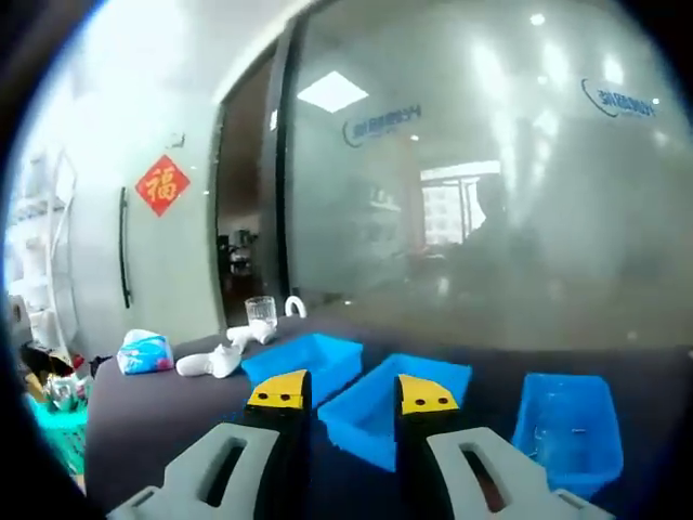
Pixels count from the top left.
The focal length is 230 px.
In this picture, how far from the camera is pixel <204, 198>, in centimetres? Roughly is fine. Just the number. 128
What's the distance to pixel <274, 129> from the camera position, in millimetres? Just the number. 706
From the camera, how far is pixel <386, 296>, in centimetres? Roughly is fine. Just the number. 57
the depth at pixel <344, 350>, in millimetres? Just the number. 369
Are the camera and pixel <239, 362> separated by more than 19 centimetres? yes
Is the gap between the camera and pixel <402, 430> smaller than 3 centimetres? no
